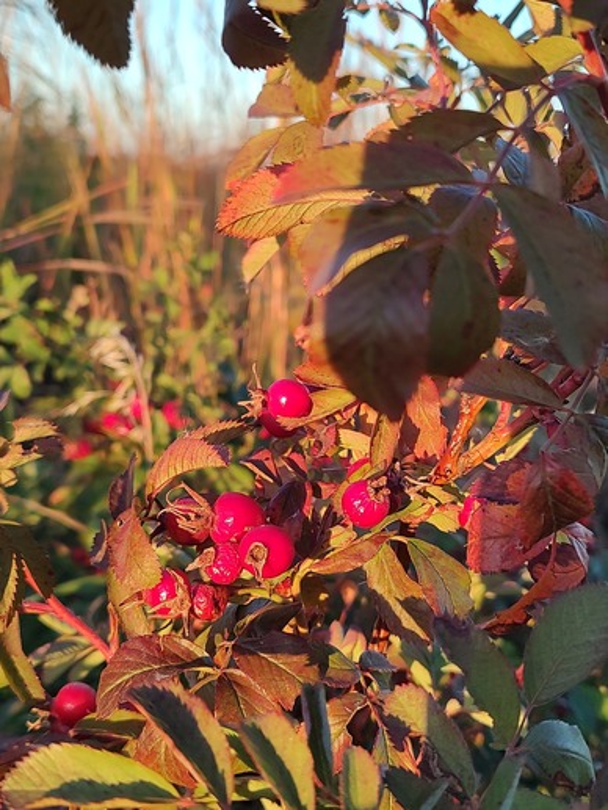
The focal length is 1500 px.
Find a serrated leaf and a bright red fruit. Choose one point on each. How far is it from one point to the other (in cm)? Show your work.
Serrated leaf: at (369, 169), depth ≈ 25.4 cm
Bright red fruit: at (267, 552), depth ≈ 30.7 cm
Gap across the image ≈ 7.3 cm
Depth gap = 30.7 - 25.4 = 5.3 cm
Total distance = √(gap across the image² + depth gap²) = √(7.3² + 5.3²) = 9.0 cm
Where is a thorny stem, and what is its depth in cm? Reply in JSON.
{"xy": [63, 616], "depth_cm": 35.0}
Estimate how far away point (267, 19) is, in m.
0.289
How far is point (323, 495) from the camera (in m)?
0.341
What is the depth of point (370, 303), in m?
0.234
